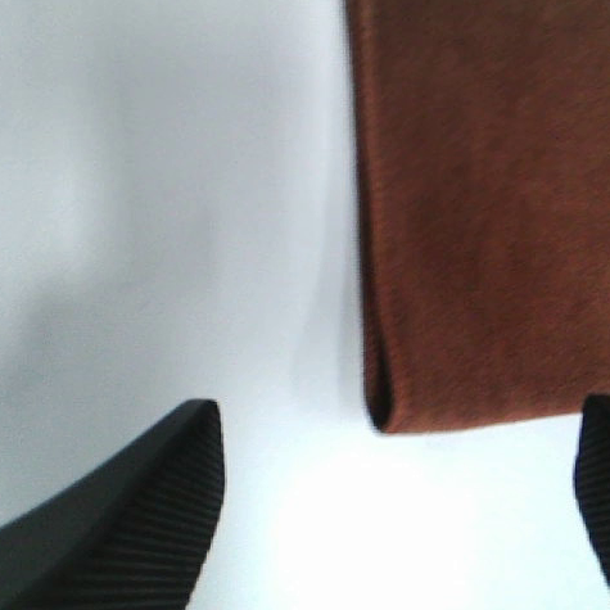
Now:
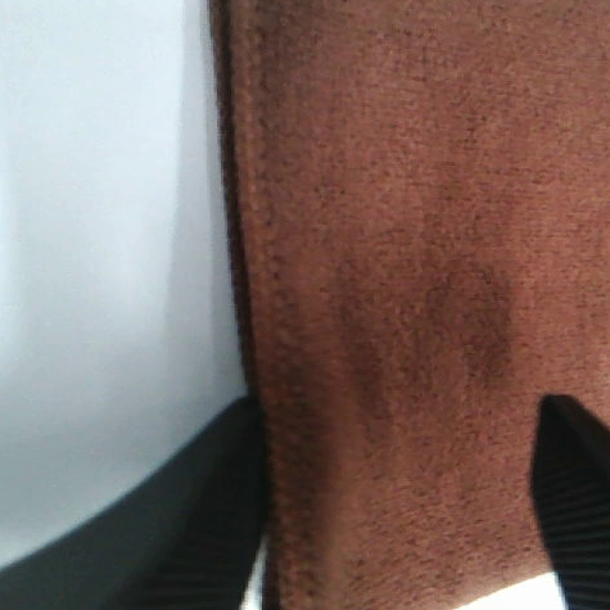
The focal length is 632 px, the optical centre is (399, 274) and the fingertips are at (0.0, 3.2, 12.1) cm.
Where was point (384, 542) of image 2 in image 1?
[455, 368]
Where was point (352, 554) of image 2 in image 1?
[435, 370]
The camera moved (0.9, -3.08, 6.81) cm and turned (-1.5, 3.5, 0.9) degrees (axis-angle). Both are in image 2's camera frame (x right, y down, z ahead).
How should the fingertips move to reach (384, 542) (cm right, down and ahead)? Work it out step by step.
Same point in image 1: (455, 368)
Lens distortion: small
With the camera's turn undone = (455, 368) rotated by (1.5, -3.5, -0.9) degrees = (417, 350)
Parallax in y = 350 - 542 = -192 px
Pixels from centre = 350 - 274 = 76 px
Depth = (focal length · move down - pixels from centre · move ahead) / parallax = (632 · (-3.08) - 76 · 6.81) / (-192) = (-1946.56 - 517.56) / (-192) = -2464.12 / (-192) = 12.8 cm
Right of the camera = (x - centre x) · depth / focal length = (384 - 399) · 12.8 / 632 = -0.3 cm
Down from the camera = (y - centre y) · depth / focal length = (542 - 274) · 12.8 / 632 = 5.4 cm
Offset = (right, down, depth) - fingertips = (-0.3, 5.4, 12.8) - (0.0, 3.2, 12.1) = (-0.3, 2.2, 0.7) cm
Is that point where the fingertips would close? no
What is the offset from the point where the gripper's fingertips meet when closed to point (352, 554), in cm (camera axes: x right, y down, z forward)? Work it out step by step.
Same point in image 1: (435, 370)
Lens distortion: small
With the camera's turn undone = (435, 370) rotated by (1.5, -3.5, -0.9) degrees = (398, 353)
Parallax in y = 353 - 554 = -201 px
Pixels from centre = 353 - 274 = 79 px
Depth = (focal length · move down - pixels from centre · move ahead) / parallax = (632 · (-3.08) - 79 · 6.81) / (-201) = (-1946.56 - 537.99) / (-201) = -2484.55 / (-201) = 12.4 cm
Right of the camera = (x - centre x) · depth / focal length = (352 - 399) · 12.4 / 632 = -0.9 cm
Down from the camera = (y - centre y) · depth / focal length = (554 - 274) · 12.4 / 632 = 5.5 cm
Offset = (right, down, depth) - fingertips = (-0.9, 5.5, 12.4) - (0.0, 3.2, 12.1) = (-0.9, 2.3, 0.3) cm
Is that point where the fingertips would close? no
